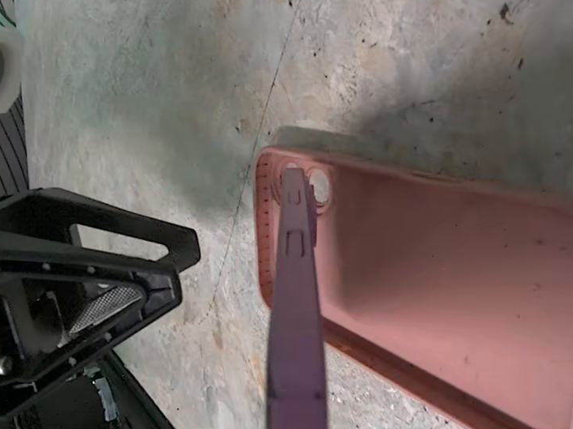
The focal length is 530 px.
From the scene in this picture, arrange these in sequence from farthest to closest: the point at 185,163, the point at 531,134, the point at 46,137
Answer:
the point at 46,137 > the point at 185,163 > the point at 531,134

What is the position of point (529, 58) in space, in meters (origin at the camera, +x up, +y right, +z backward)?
(0.040, 0.067, -0.148)

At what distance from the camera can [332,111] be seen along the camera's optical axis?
0.21 metres

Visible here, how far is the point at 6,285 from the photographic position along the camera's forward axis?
0.20 m

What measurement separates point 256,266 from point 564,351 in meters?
0.15

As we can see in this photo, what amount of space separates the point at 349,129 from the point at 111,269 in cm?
10.4

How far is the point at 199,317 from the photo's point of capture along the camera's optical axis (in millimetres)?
330

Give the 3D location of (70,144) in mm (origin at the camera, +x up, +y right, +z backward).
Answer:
(59, -196, -491)

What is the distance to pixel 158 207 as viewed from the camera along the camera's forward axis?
0.36 meters

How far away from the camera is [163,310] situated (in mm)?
208

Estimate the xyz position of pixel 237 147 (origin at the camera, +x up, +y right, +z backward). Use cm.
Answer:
(3.2, -2.4, -27.1)

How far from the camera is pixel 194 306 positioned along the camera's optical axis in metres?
0.34

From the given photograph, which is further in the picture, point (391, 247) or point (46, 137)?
point (46, 137)

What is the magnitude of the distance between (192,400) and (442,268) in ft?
0.76

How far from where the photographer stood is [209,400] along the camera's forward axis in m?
0.33

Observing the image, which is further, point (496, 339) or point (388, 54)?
point (388, 54)

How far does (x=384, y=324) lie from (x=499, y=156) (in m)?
0.08

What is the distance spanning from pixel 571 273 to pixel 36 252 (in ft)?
0.57

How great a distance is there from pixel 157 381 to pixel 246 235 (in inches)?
7.11

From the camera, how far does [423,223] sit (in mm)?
182

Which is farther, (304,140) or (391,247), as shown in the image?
(304,140)

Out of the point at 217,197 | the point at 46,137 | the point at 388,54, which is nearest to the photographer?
the point at 388,54

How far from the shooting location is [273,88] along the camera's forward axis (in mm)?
242
